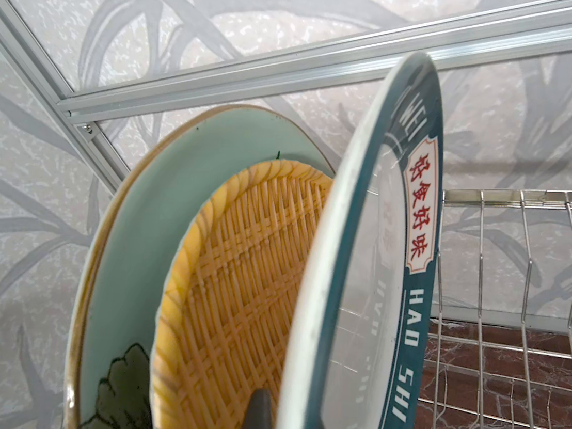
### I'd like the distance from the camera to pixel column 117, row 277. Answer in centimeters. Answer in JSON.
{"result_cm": 12.2}

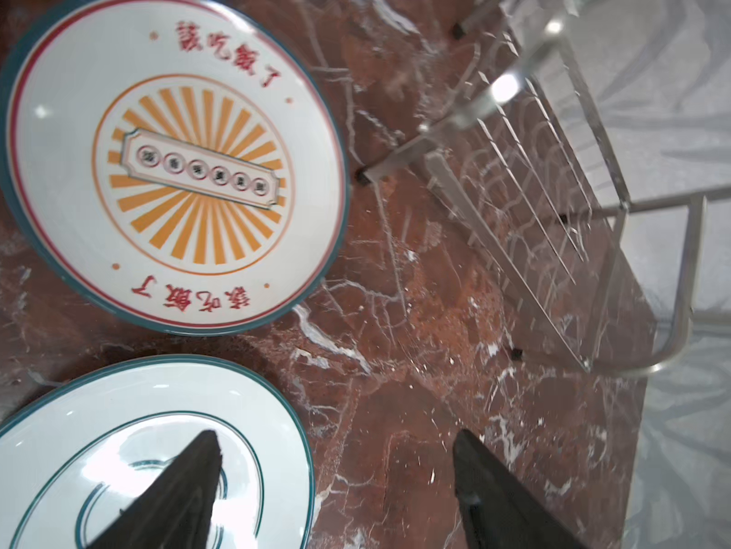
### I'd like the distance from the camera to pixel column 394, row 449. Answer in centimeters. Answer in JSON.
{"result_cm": 30.2}

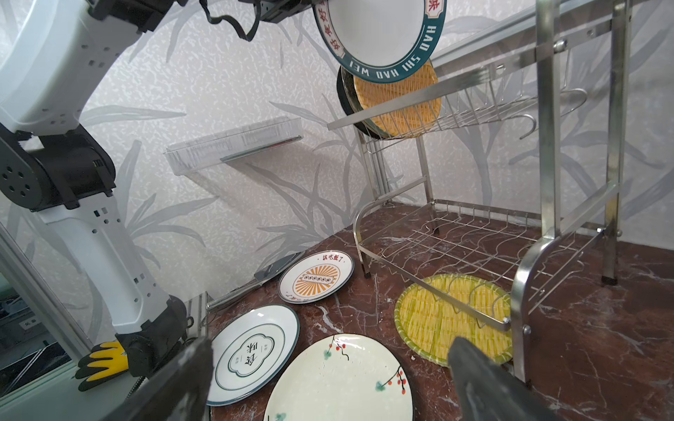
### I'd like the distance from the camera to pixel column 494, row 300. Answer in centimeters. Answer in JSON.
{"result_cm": 37.4}

